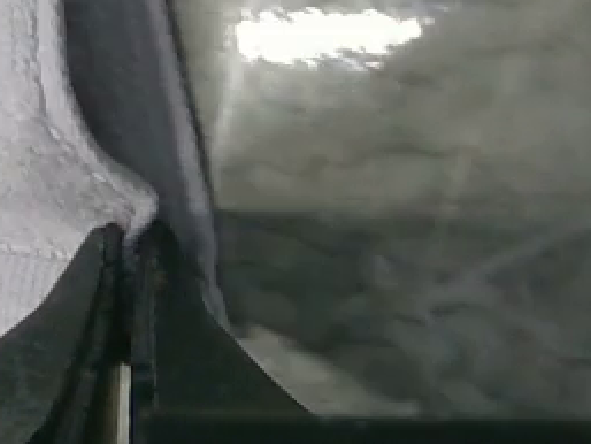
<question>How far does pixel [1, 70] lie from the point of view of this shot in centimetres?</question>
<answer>Its depth is about 14.3 cm.</answer>
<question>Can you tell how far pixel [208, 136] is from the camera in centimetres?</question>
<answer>Roughly 13.4 cm.</answer>
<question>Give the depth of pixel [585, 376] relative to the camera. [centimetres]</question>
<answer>Roughly 12.0 cm.</answer>
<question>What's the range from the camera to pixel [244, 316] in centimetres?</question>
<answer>Somewhere near 14.8 cm.</answer>
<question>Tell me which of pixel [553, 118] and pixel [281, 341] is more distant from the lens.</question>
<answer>Pixel [281, 341], by depth.</answer>
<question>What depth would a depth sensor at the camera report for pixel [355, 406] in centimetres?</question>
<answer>14.4 cm from the camera.</answer>
